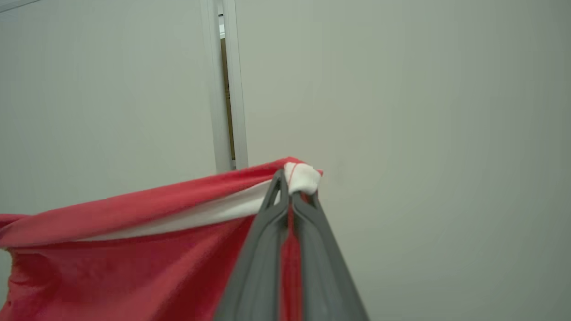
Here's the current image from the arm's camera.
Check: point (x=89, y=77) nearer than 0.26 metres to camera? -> Nope.
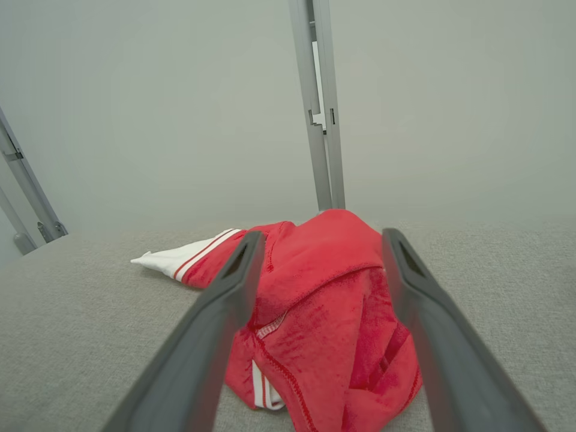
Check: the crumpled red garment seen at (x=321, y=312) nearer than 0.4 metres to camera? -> Yep.
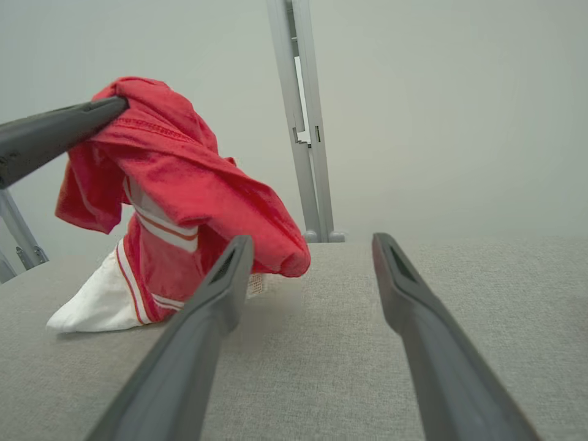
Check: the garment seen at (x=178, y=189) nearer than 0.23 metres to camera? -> Yep.
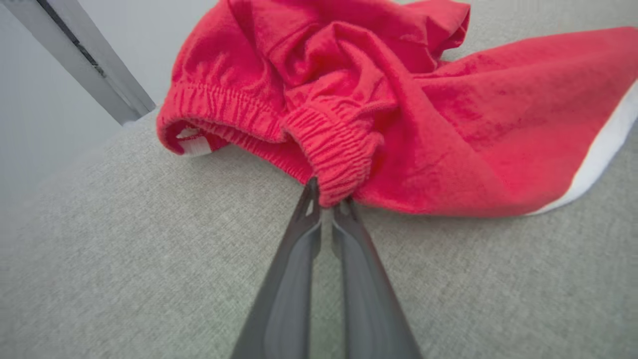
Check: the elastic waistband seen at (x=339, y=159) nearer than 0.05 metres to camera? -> Nope.
